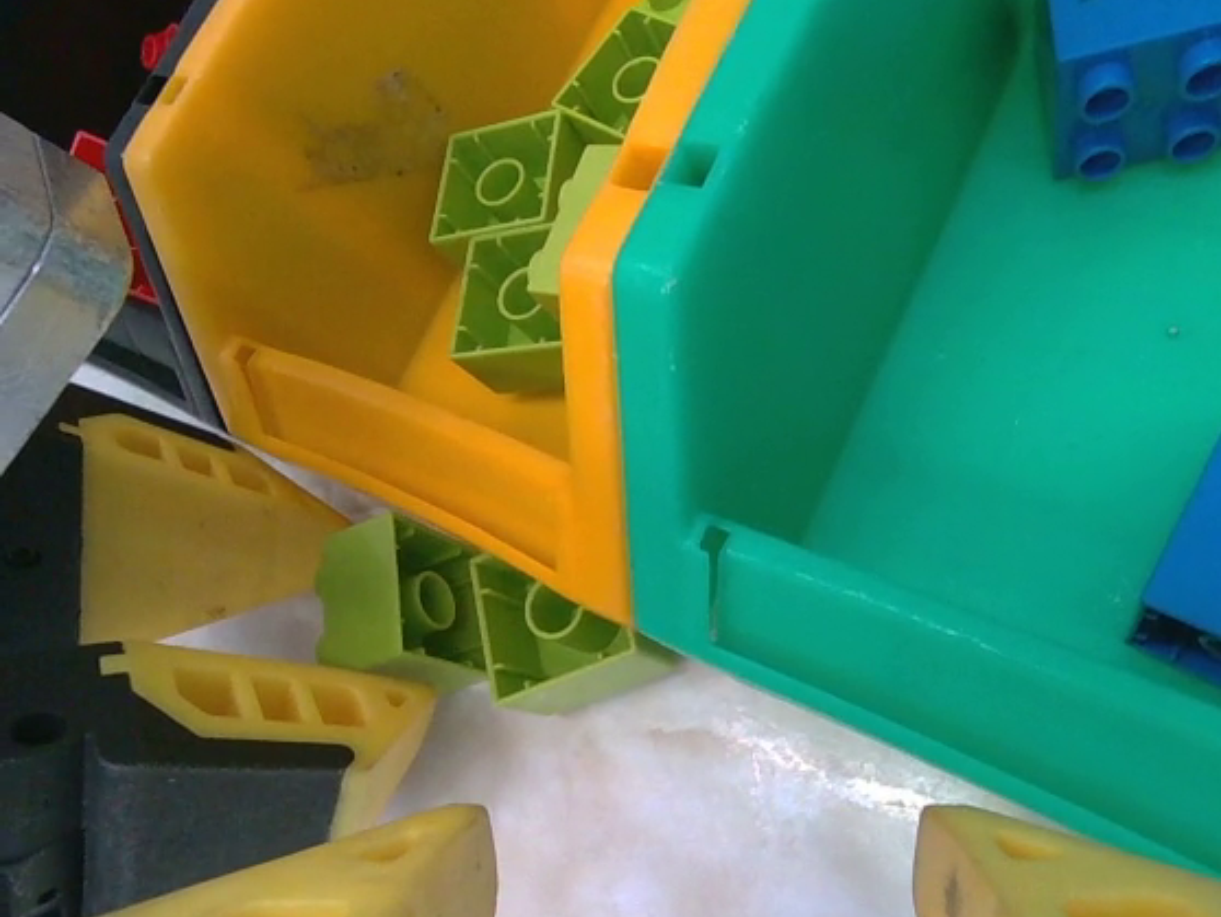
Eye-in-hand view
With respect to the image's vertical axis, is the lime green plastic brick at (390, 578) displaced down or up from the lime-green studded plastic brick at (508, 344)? down
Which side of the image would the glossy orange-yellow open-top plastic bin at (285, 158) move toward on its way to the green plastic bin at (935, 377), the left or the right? right
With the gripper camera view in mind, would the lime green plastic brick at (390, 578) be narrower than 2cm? no
